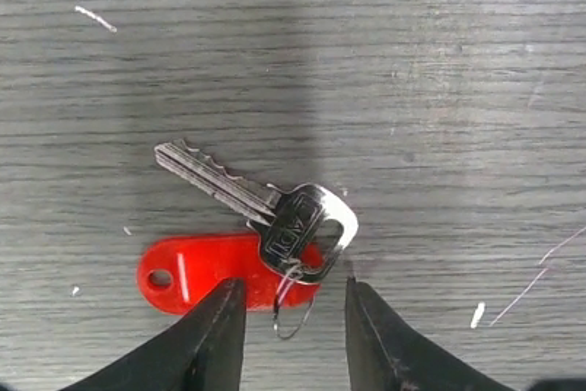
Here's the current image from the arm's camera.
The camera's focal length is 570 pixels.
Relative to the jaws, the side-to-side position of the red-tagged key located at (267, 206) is 7 mm left.
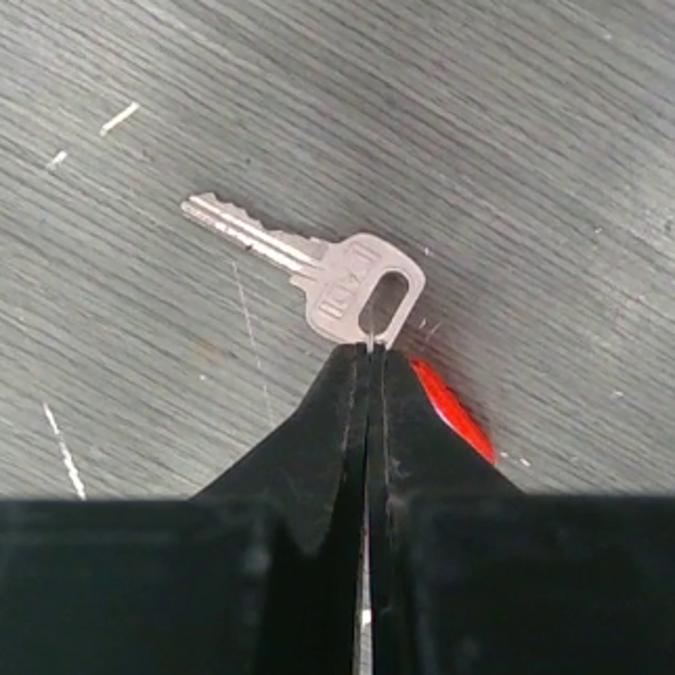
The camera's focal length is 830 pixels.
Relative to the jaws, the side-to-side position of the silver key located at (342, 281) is 6 mm left.
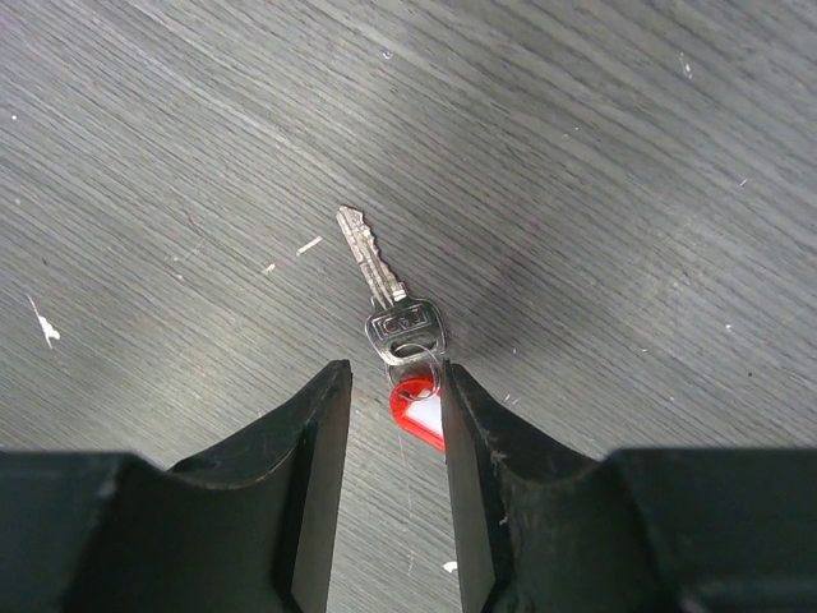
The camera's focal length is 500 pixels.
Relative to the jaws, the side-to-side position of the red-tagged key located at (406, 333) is 4 mm right.
